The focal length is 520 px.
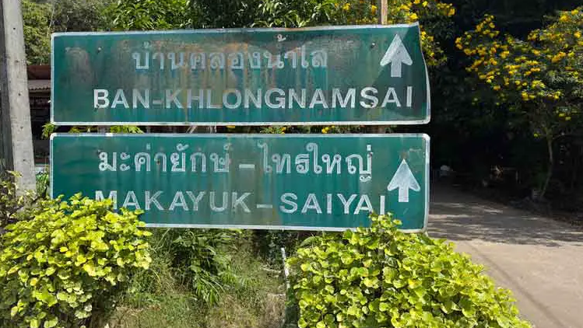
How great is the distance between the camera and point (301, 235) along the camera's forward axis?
18.0ft

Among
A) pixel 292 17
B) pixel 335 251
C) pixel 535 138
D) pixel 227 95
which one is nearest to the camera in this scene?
pixel 335 251

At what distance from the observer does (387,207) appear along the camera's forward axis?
2.75m

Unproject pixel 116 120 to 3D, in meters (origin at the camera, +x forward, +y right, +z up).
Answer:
(2.98, -1.02, 0.25)

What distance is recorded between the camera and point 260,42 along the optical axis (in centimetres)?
289

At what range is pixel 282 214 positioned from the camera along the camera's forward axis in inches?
112

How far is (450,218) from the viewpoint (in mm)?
11535

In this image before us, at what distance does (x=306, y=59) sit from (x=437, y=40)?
44.1ft

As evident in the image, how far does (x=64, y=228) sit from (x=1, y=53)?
1.81 metres

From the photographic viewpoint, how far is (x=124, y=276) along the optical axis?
2.55 m

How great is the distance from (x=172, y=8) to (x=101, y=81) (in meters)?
3.18

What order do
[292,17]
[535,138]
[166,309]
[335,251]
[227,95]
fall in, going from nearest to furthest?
1. [335,251]
2. [227,95]
3. [166,309]
4. [292,17]
5. [535,138]

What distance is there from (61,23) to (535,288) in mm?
24731

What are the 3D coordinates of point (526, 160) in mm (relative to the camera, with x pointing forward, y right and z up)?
(14500, 6571, 97)

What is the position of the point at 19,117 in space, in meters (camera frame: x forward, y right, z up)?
(3.62, -1.93, 0.33)

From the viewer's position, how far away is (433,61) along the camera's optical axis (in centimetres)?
1218

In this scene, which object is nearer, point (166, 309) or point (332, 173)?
point (332, 173)

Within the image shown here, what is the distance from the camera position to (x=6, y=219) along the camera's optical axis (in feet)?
11.4

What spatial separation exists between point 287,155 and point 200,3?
130 inches

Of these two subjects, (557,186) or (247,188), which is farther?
(557,186)

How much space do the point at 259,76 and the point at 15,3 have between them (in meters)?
2.02

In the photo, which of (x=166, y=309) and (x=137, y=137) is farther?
(x=166, y=309)

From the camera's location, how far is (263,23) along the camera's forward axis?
496cm
